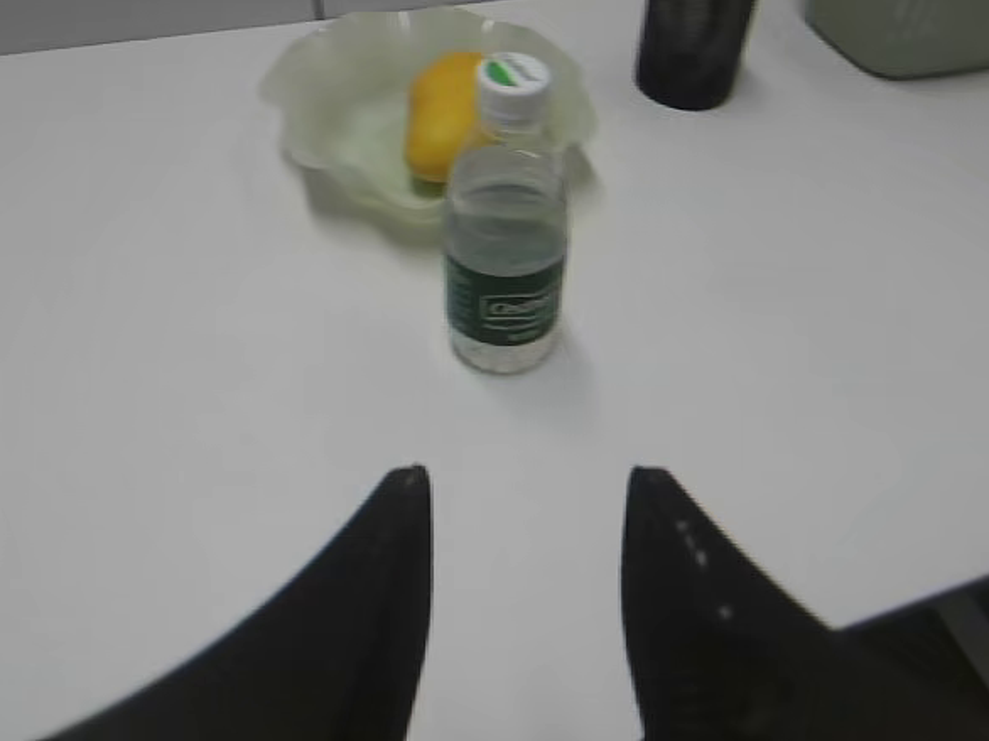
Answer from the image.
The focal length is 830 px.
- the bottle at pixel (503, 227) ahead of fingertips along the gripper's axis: 26.1 centimeters
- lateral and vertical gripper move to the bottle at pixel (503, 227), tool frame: left 0.6 centimeters and down 2.4 centimeters
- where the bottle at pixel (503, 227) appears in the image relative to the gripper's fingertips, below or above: above
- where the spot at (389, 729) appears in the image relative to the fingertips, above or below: below
